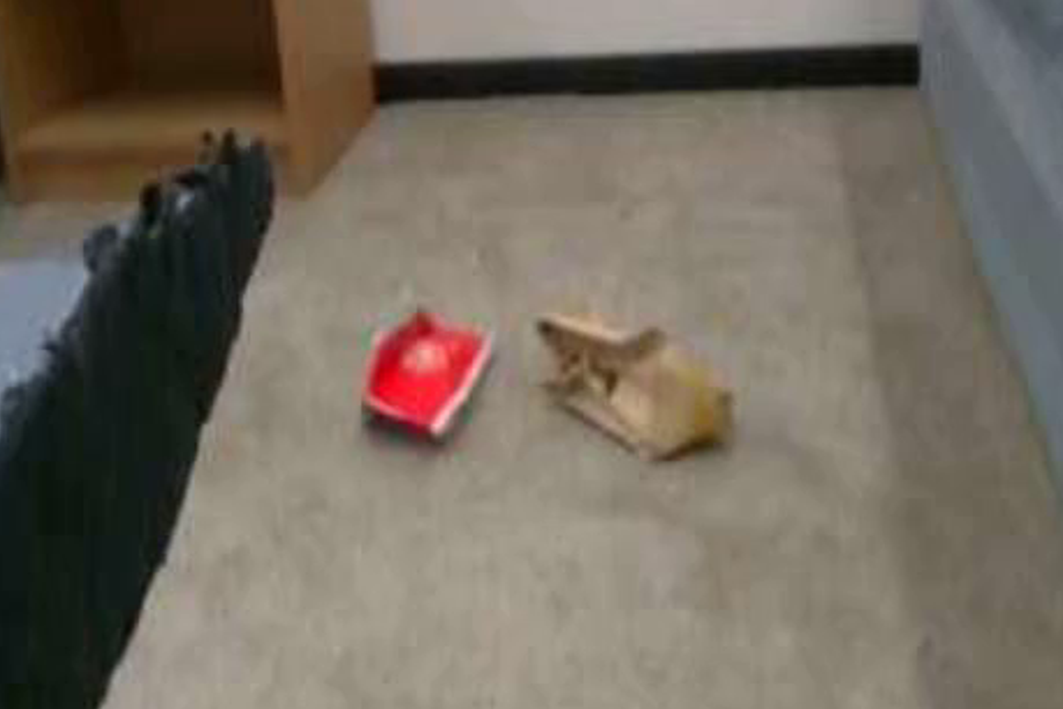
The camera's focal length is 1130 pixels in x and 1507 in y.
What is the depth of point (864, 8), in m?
1.636
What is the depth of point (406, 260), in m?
1.263
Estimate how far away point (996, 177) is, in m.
0.987
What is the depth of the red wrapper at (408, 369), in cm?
95.4
